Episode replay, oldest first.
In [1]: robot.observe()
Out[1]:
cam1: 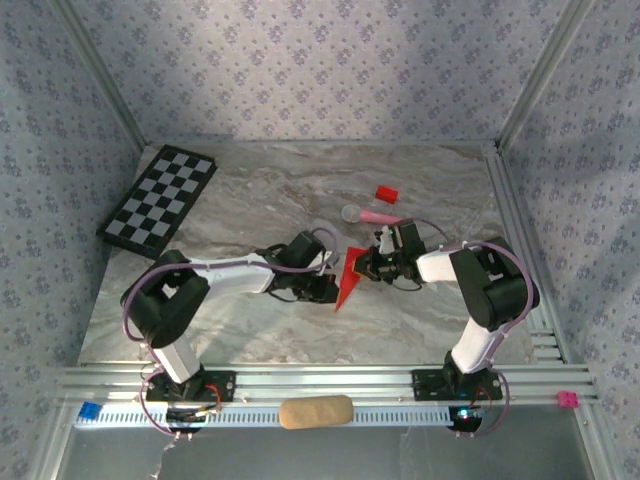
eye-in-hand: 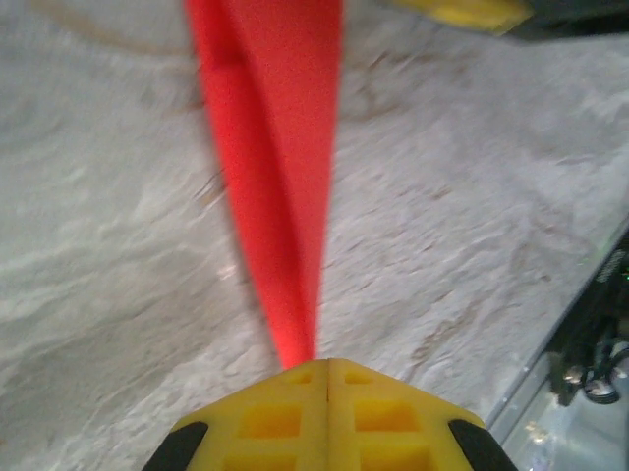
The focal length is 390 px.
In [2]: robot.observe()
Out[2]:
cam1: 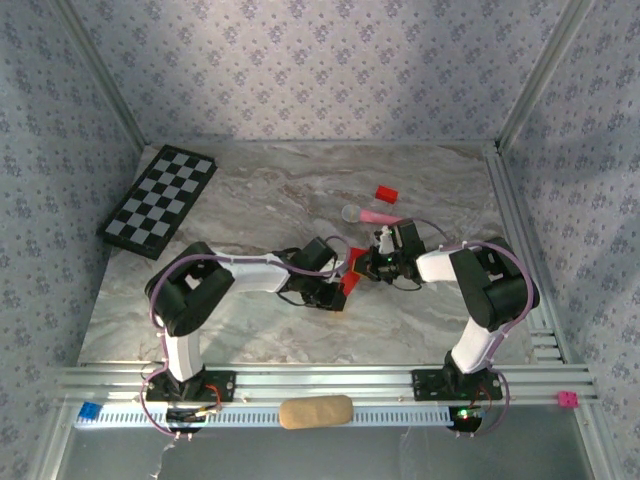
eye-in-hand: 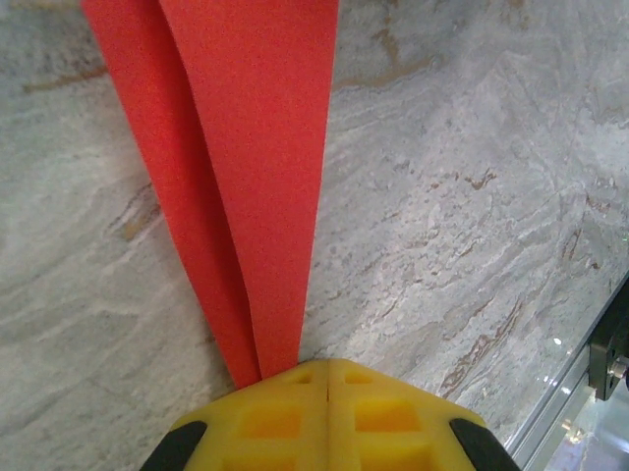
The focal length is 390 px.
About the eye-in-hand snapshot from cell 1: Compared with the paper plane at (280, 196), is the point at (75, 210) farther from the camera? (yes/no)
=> no
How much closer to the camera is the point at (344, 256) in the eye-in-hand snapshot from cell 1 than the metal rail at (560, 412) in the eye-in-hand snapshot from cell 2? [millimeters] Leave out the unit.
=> 102
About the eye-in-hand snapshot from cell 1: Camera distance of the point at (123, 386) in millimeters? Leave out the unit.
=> 93
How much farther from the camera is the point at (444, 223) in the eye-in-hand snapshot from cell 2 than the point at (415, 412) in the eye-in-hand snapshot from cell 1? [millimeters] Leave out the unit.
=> 43
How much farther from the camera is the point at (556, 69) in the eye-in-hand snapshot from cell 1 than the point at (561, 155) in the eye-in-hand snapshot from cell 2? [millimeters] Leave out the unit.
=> 53
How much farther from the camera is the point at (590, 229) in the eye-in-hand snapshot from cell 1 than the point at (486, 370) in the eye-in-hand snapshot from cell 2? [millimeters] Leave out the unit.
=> 121
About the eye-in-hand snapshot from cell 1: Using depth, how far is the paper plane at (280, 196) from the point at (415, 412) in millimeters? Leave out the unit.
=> 62
